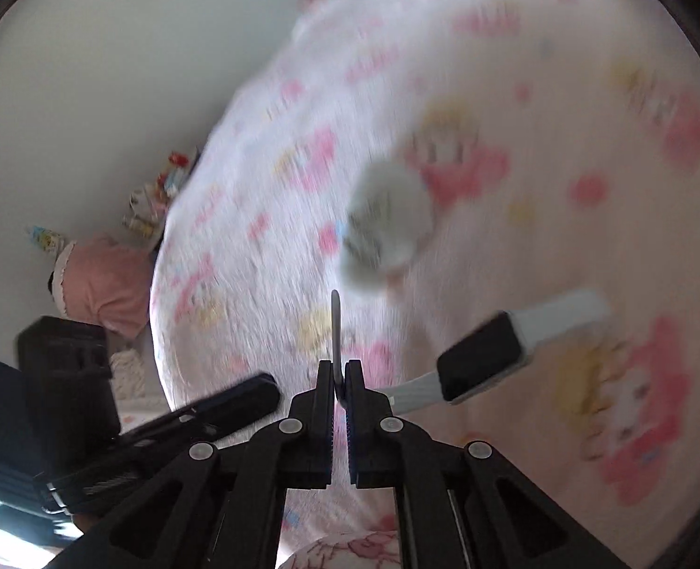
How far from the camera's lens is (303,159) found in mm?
297

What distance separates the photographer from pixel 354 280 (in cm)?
21.6

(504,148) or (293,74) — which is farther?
(293,74)

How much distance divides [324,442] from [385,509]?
12.9 cm

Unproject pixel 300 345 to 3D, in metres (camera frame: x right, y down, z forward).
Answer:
(-0.040, 0.050, 0.231)

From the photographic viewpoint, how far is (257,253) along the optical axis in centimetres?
28.5

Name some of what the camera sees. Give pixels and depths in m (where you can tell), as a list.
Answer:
- smartwatch (482, 362)
- sock (388, 226): 0.192 m
- pink cushion (106, 287): 0.924 m

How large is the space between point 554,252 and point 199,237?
1.362ft

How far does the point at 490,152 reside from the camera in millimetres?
172

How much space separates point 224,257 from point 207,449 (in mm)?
283

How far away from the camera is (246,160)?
0.392m

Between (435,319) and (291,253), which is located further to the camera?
(291,253)

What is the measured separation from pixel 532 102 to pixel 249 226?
1.007 ft

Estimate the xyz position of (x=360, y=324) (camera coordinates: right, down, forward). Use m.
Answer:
(0.007, 0.028, 0.206)

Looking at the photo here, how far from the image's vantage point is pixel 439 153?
198 millimetres

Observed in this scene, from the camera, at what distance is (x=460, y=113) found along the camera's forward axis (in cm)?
19.4

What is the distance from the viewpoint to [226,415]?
11.2 cm

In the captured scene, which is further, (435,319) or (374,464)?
(435,319)
